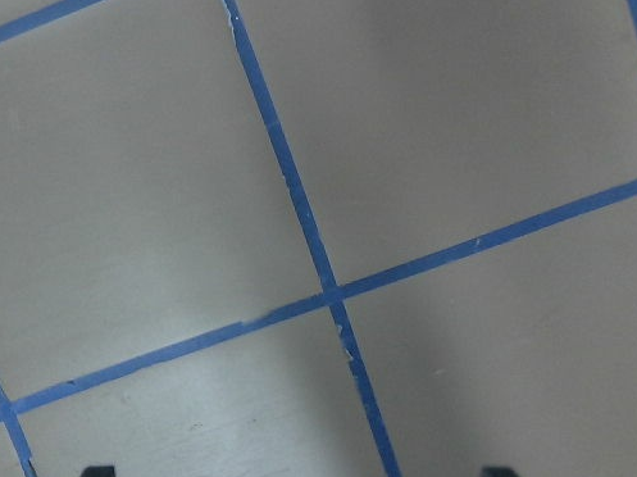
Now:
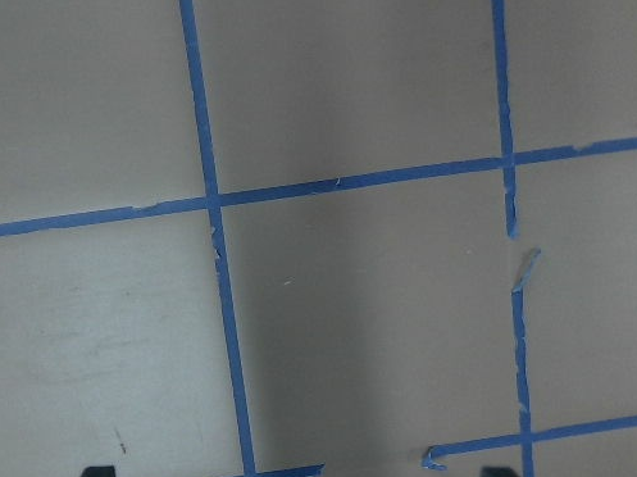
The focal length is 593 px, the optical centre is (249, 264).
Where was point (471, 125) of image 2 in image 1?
[625, 140]
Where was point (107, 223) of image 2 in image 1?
[215, 346]
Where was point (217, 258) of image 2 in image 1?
[350, 360]
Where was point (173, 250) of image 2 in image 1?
[297, 361]
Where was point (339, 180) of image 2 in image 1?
[477, 240]
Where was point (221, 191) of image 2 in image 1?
[340, 282]
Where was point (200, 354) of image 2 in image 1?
[352, 474]
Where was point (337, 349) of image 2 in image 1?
[515, 438]
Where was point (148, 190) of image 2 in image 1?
[255, 299]
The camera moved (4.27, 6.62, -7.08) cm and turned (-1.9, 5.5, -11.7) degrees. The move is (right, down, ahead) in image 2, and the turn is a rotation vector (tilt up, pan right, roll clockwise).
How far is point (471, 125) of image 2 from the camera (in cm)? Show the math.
Match in image 1: (625, 140)
Lens distortion: small
Without the rotation = (625, 140) rotated by (1.9, -5.5, 11.7) degrees = (570, 196)
Shift in x = 570 - 471 = 99 px
Pixels from centre = 570 - 249 = 321 px
Depth = (focal length * move right - pixels from centre * move ahead) / shift = (593 * 4.27 - 321 * (-7.08)) / 99 = (2532.11 - (-2272.68)) / 99 = 4804.79 / 99 = 48.5 cm
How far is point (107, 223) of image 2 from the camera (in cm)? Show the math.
Match in image 1: (215, 346)
Lens distortion: small
Without the rotation = (215, 346) rotated by (1.9, -5.5, 11.7) degrees = (144, 313)
Shift in y = 313 - 223 = 90 px
Pixels from centre = 313 - 264 = 49 px
Depth = (focal length * move down - pixels from centre * move ahead) / shift = (593 * 6.62 - 49 * (-7.08)) / 90 = (3925.66 - (-346.92)) / 90 = 4272.58 / 90 = 47.5 cm
